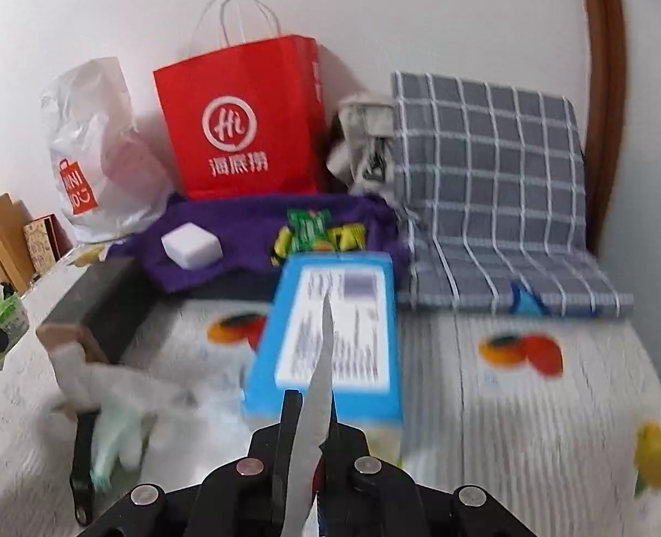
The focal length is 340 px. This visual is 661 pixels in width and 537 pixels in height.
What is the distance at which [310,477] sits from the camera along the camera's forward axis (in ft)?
0.220

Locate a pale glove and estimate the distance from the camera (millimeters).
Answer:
(116, 424), 176 millimeters

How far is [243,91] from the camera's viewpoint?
417mm

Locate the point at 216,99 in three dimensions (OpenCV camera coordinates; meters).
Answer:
(-0.159, -0.251, 0.426)

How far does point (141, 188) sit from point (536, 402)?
0.594 m

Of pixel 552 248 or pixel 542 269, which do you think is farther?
pixel 552 248

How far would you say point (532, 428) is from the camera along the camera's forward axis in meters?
0.191

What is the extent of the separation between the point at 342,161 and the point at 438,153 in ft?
0.508

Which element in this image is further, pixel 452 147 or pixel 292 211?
pixel 292 211

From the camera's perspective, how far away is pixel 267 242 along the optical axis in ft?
1.406

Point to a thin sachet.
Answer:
[312,413]

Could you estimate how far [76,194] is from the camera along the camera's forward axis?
1.450ft

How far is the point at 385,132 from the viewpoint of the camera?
1.386ft

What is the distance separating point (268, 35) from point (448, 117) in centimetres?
32.9

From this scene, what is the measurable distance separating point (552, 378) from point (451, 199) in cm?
23.4

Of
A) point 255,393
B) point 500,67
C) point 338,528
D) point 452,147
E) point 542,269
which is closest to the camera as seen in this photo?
point 338,528

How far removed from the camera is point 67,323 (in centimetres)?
23.0

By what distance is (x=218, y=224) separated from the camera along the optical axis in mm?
493

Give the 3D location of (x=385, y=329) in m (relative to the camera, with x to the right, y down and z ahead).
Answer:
(0.035, 0.038, 0.209)
